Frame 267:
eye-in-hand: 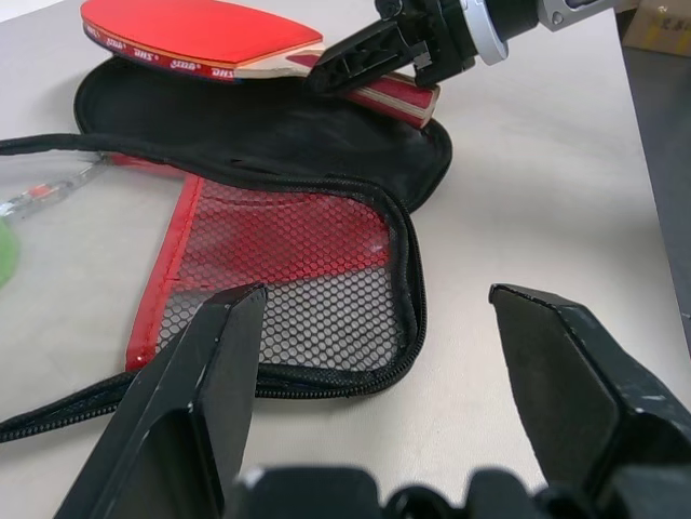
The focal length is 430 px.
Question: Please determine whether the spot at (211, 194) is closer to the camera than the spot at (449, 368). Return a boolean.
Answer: false

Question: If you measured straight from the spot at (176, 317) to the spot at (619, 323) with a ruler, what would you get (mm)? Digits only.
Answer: 201

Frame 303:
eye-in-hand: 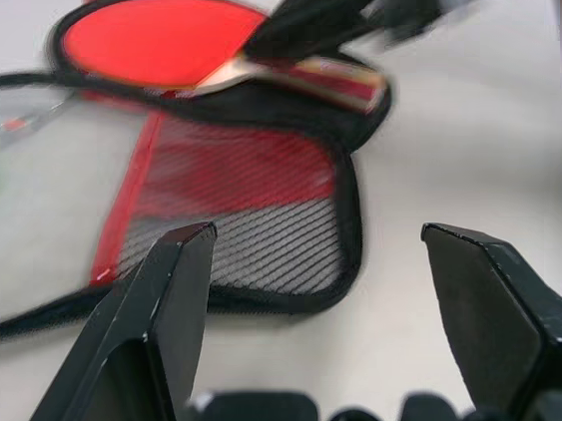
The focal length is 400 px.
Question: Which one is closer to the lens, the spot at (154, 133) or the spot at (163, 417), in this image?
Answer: spot at (163, 417)

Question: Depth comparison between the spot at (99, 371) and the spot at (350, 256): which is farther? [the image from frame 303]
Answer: spot at (350, 256)

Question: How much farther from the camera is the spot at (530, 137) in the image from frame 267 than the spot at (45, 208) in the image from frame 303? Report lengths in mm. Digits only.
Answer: 98

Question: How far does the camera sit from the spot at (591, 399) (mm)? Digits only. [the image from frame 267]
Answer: 65

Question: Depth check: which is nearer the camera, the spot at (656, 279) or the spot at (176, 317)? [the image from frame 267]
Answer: spot at (176, 317)

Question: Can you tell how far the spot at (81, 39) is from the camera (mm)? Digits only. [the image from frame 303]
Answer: 307

